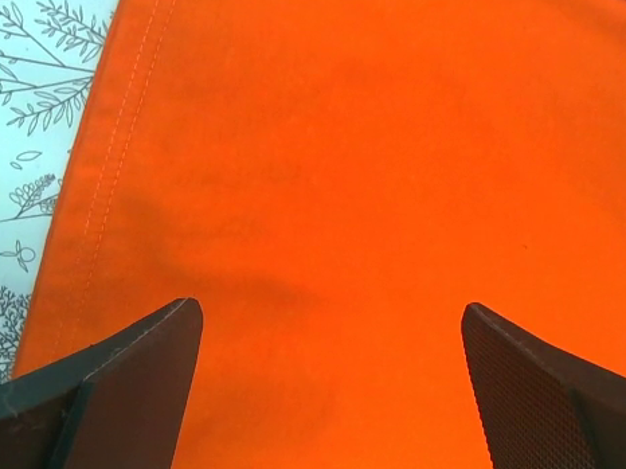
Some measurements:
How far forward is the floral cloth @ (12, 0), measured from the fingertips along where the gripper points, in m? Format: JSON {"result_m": 0.123}
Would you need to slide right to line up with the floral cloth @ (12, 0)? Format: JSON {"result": false}
